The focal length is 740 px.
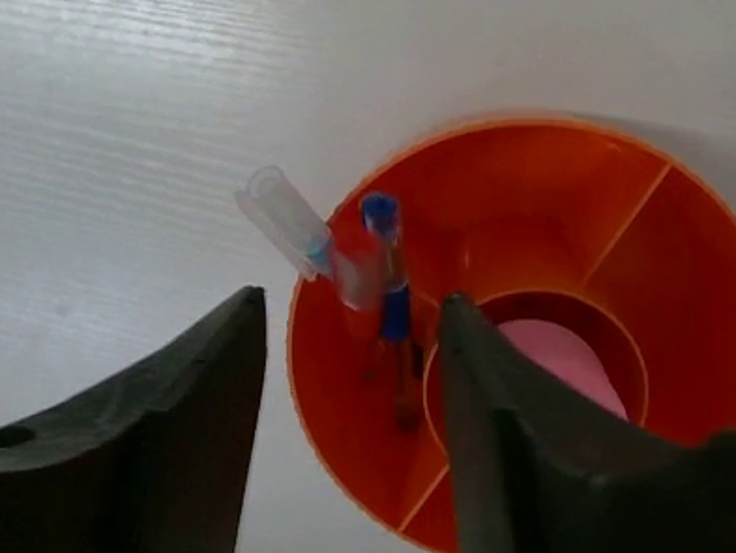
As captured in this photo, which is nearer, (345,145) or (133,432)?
(133,432)

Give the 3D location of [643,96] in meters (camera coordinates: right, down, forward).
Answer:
(0.112, -0.073, 0.291)

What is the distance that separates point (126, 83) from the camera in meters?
0.311

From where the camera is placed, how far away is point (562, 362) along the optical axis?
17.8 cm

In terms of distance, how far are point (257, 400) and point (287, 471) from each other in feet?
0.768

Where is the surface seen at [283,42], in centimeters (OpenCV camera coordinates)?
(-3.5, -9.7, 29.9)

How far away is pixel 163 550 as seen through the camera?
0.266 feet

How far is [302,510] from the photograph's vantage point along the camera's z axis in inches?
14.28

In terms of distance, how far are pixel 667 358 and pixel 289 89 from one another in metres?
0.181

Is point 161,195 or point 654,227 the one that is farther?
point 161,195

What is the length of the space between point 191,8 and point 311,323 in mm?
151

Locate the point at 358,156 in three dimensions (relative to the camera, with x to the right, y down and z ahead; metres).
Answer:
(-0.004, -0.051, 0.310)

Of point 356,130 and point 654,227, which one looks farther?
point 356,130

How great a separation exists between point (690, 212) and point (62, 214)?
0.855 ft

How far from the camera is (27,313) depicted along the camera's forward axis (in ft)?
1.141

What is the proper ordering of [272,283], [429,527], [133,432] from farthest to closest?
[272,283]
[429,527]
[133,432]

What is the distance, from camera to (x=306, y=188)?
0.316 metres

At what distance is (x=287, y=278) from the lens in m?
0.329

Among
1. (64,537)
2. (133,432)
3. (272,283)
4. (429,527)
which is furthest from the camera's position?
(272,283)

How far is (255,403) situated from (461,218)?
0.164m

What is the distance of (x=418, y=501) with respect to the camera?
0.826ft

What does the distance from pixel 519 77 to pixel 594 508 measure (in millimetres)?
269

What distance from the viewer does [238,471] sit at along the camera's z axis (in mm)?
120
